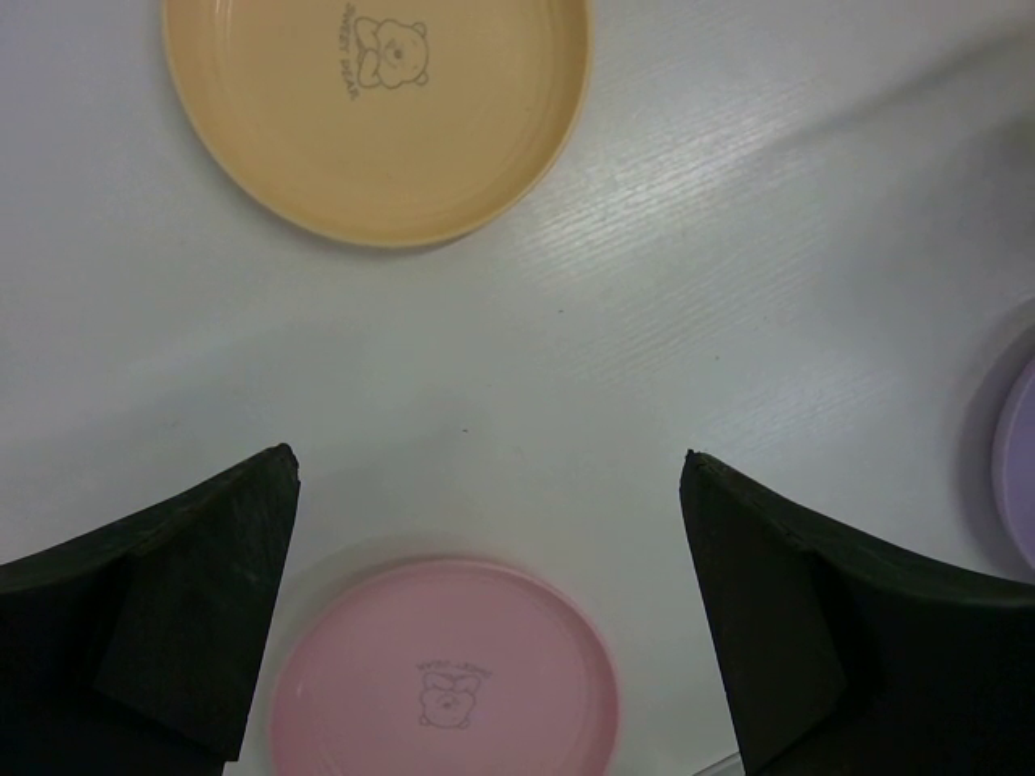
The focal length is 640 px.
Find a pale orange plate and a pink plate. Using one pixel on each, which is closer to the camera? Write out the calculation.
Pale orange plate: pixel (390, 122), depth ~ 32.4 cm
Pink plate: pixel (447, 666), depth ~ 36.8 cm
Depths: 32.4 < 36.8
Answer: pale orange plate
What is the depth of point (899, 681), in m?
0.066
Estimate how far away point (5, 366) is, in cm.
31.9
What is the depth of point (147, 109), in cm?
31.0
